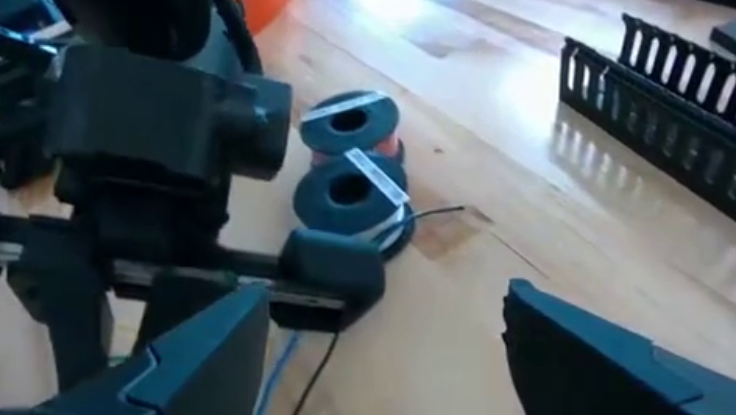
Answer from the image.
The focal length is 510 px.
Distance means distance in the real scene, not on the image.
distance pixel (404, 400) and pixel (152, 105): approx 163 millimeters
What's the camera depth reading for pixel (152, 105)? 141 millimeters.
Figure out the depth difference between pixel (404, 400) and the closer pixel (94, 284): Roughly 64 millimeters.
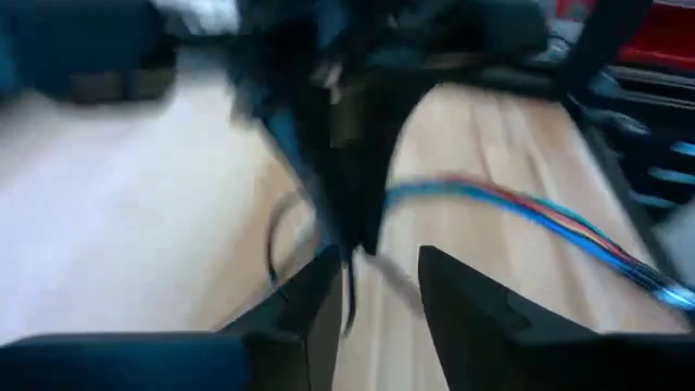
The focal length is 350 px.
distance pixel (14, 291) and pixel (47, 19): approx 182 millimeters
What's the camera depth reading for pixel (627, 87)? 393 millimeters.
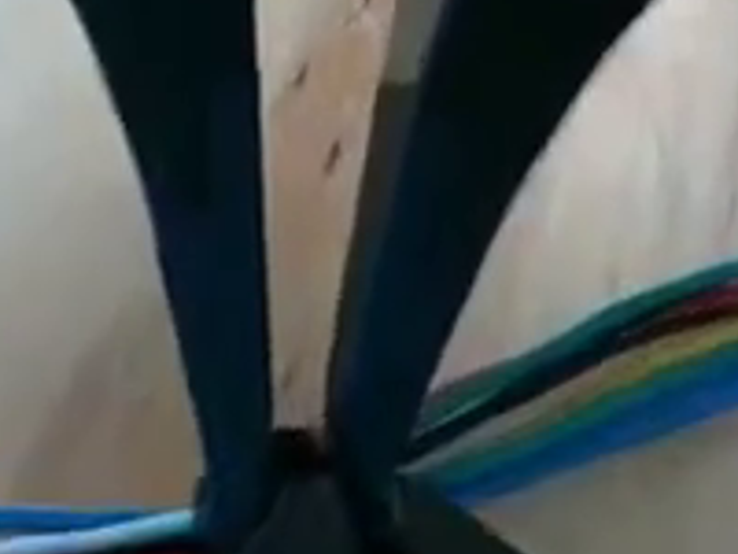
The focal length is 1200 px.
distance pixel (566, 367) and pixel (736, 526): approx 31 millimeters
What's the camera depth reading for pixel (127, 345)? 162 millimeters.
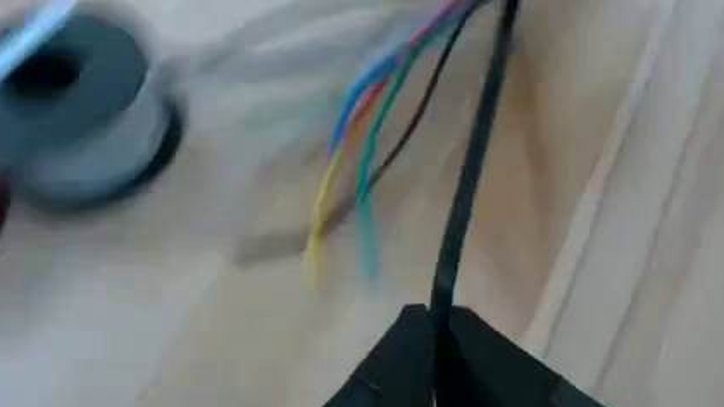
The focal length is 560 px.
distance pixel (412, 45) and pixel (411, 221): approx 80 millimeters
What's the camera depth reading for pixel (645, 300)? 159 millimeters.
